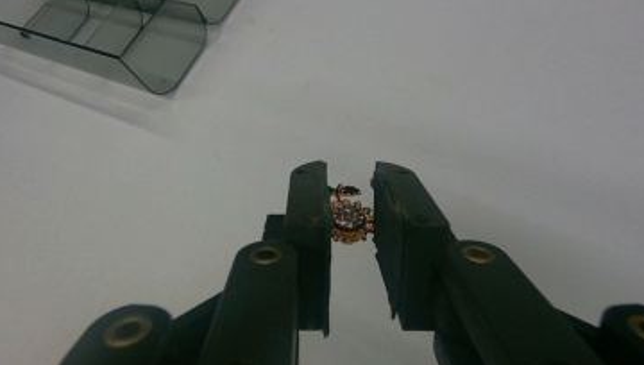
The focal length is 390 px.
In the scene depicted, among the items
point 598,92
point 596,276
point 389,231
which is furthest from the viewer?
point 598,92

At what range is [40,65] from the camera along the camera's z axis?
28.7 centimetres

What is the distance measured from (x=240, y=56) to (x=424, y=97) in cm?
11.9

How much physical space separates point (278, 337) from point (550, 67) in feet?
0.67

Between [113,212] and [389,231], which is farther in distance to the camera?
[113,212]

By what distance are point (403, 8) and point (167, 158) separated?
167mm

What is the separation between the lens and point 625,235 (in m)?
0.16

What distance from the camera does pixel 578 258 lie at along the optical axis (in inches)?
6.23

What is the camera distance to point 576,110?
7.26 inches

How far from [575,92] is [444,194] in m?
0.08

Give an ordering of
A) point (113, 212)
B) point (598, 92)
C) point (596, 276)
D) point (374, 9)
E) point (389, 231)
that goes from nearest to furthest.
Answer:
point (389, 231), point (596, 276), point (598, 92), point (113, 212), point (374, 9)

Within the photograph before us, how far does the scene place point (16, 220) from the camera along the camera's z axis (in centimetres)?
22.8

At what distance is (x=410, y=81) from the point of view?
21.0 cm

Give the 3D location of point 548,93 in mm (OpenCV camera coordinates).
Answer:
(111, -44, 191)

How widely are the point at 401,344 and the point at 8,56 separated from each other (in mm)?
357

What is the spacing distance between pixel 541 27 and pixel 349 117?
114 millimetres

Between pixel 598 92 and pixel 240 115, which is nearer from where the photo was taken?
pixel 598 92

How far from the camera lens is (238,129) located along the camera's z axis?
0.726 feet

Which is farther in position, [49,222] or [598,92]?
[49,222]

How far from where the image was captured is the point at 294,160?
0.20 meters

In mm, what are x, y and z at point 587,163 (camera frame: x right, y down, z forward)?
(118, -8, 173)

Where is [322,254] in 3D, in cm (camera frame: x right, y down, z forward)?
(0.0, 1.4, 7.7)

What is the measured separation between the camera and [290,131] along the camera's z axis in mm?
213
